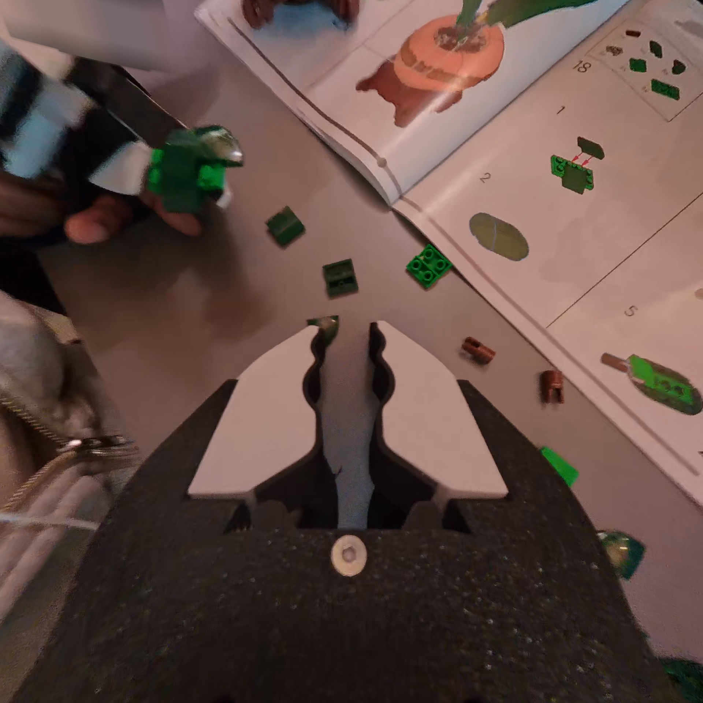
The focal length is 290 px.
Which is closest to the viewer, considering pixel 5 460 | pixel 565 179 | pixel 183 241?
pixel 5 460

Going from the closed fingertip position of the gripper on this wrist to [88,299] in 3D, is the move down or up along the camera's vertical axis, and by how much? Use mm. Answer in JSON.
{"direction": "up", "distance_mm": 21}

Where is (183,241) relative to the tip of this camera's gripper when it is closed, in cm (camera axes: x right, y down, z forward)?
(-9.8, -5.5, 3.2)

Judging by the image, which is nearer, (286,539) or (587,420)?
(286,539)

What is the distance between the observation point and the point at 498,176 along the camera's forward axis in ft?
0.498

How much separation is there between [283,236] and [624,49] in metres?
0.199

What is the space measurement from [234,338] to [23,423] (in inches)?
3.99

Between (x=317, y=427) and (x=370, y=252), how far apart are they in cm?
11.1

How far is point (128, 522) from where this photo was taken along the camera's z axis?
2.24 inches

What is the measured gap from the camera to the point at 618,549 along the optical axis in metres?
0.120

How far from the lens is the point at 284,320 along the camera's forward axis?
6.27 inches

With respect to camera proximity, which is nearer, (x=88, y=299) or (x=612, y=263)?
(x=612, y=263)

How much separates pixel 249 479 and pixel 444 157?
0.580 feet

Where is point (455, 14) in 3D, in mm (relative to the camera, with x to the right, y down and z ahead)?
(57, -185, 162)

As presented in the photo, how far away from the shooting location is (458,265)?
14.8cm

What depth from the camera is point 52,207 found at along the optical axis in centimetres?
14.3

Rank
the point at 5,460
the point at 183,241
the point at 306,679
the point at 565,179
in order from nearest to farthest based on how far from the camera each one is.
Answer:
1. the point at 306,679
2. the point at 5,460
3. the point at 565,179
4. the point at 183,241

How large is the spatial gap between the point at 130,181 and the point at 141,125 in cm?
2.3

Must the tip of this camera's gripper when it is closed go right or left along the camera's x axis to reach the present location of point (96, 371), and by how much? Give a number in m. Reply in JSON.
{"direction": "left", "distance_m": 0.154}

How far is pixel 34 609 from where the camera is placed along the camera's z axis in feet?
0.413

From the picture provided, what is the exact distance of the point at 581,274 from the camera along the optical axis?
141 mm

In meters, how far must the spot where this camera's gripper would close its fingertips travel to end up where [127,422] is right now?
0.132

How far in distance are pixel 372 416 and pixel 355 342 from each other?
38mm

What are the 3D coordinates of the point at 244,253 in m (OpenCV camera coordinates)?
(-0.061, -0.056, 0.169)

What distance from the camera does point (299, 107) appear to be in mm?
176

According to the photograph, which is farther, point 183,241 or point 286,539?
point 183,241

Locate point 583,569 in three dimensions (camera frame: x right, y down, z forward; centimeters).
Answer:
(4.0, 3.8, 5.1)
